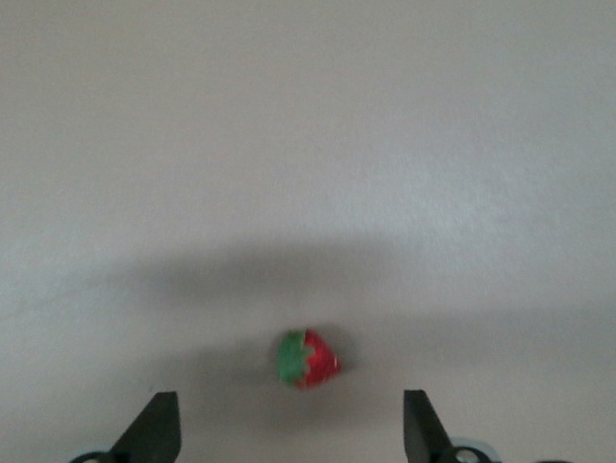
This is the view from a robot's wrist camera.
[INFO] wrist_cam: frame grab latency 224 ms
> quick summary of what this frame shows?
A small red and green strawberry sits on a plain pale surface, with two dark gripper fingers at the bottom edge.
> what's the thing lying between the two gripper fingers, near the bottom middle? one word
Strawberry
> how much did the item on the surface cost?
Can't tell its price from a photo.
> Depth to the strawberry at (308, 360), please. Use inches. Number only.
9.7
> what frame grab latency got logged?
The logged frame grab latency was 224 ms.
